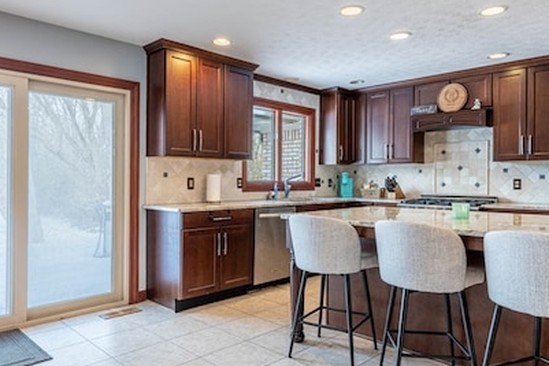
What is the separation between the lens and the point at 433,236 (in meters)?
2.14

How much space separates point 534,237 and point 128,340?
106 inches

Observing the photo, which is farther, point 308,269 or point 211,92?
point 211,92

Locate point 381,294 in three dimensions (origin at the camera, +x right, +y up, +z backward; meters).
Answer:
(0.75, -0.78, -2.99)

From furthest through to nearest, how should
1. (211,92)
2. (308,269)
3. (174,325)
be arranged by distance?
(211,92), (174,325), (308,269)

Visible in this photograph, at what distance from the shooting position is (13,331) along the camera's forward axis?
3279 mm

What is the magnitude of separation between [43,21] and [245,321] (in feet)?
9.53

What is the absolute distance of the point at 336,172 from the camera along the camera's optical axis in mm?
6333

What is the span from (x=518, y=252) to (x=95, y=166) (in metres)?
3.36

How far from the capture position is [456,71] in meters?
4.93

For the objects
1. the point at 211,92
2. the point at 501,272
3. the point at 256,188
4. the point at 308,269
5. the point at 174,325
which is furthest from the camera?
the point at 256,188

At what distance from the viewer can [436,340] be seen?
2693 millimetres

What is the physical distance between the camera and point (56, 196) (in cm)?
361

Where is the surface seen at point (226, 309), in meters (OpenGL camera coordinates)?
(-0.43, -1.15, -3.87)

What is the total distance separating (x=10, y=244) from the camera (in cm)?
333

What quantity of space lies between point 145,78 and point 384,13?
227 centimetres

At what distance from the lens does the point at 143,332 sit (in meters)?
3.26

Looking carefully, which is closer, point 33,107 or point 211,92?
point 33,107

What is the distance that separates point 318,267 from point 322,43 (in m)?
2.20

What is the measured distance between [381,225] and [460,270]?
0.46m

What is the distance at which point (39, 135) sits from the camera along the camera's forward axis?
3512 millimetres

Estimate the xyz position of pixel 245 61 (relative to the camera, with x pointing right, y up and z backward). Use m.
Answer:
(-0.30, 1.29, -4.54)

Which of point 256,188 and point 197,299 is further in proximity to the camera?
point 256,188
